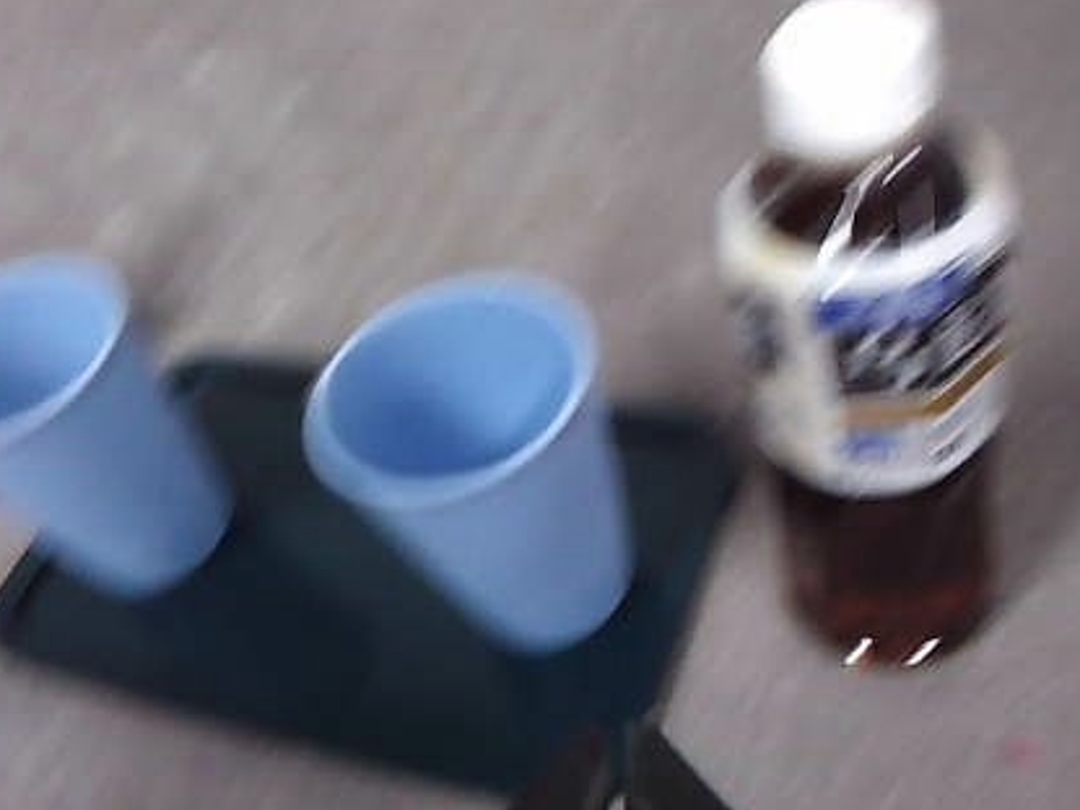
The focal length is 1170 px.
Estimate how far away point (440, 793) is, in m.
0.378
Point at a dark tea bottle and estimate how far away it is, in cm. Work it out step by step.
Pixel: (863, 237)
Endpoints: (741, 324), (1000, 324)
Span in the image = 1000 - 741 = 259 px
True span ≈ 5.7 cm
Depth = focal length · true span / span in the image = 1170 · 5.7 / 259 = 25.7 cm
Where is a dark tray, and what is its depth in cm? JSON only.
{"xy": [305, 634], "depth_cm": 42.2}
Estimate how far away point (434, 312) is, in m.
0.357
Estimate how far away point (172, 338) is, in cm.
53.9
